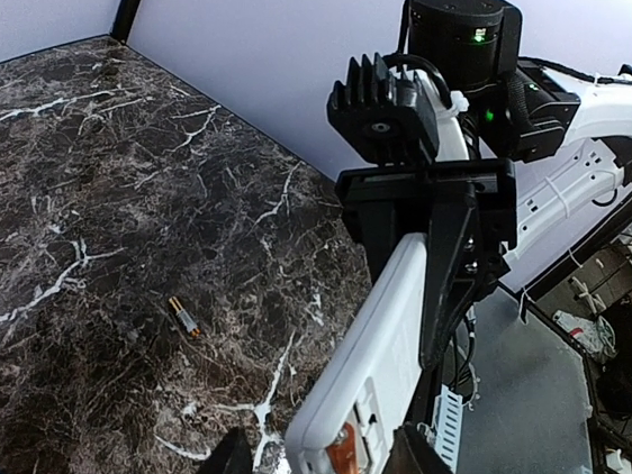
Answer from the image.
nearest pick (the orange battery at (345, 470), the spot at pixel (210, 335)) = the orange battery at (345, 470)
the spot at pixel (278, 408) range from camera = 33.1 centimeters
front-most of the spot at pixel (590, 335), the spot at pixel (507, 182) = the spot at pixel (507, 182)
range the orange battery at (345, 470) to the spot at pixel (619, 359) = 356.4 centimeters
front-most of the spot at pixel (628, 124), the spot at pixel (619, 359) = the spot at pixel (628, 124)
